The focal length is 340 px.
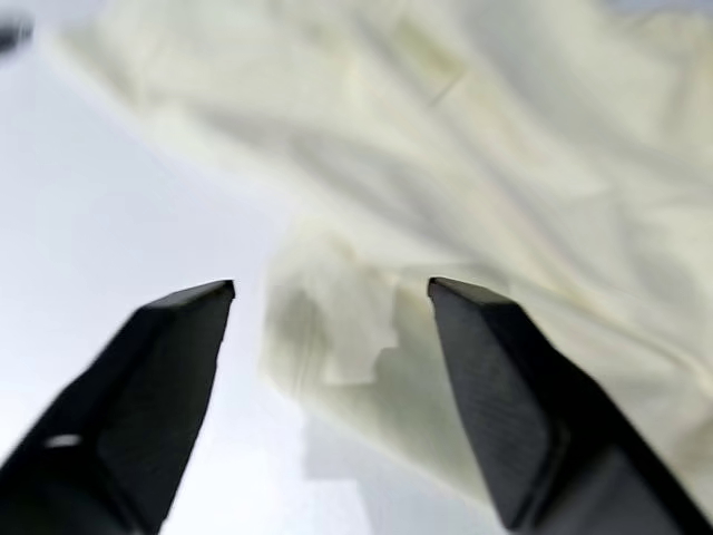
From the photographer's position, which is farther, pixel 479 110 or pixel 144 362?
pixel 479 110

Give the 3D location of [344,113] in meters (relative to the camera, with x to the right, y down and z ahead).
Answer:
(-0.007, -0.098, 0.195)

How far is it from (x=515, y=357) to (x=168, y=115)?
0.219 m

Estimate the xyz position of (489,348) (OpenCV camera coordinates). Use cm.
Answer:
(2.6, 1.3, 6.6)

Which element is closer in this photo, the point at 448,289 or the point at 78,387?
the point at 78,387

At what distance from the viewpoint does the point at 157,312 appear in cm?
6.9

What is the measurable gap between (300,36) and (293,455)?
0.803ft

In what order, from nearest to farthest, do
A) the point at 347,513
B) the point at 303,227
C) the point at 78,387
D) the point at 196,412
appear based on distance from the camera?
the point at 78,387
the point at 196,412
the point at 347,513
the point at 303,227

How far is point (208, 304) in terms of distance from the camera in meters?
0.086

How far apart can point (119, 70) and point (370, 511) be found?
27.7 cm

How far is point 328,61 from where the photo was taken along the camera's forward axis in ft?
0.691

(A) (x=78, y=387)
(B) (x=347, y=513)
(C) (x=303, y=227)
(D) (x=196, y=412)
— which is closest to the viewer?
(A) (x=78, y=387)

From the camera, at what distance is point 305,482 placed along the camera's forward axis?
123mm

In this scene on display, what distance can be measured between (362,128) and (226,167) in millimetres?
77

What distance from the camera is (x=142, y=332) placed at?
0.211ft

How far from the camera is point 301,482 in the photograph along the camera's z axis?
0.123 m

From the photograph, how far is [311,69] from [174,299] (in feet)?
0.621

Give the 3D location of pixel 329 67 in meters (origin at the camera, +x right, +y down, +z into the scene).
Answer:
(-0.017, -0.133, 0.209)

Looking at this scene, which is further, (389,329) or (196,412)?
(389,329)

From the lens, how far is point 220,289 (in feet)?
0.305

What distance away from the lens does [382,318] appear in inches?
5.52

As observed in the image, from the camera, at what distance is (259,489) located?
122 millimetres

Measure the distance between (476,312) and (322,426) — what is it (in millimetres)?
84
